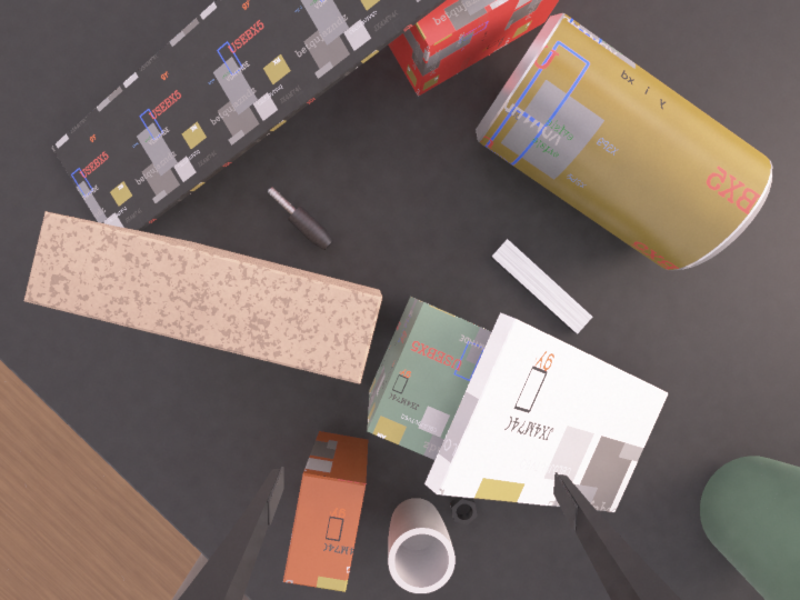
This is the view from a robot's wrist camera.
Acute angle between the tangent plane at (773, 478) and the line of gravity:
7 deg
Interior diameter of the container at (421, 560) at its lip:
1.0 inches
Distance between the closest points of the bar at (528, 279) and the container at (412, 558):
4.7 inches
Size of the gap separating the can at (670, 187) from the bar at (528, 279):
1.3 inches
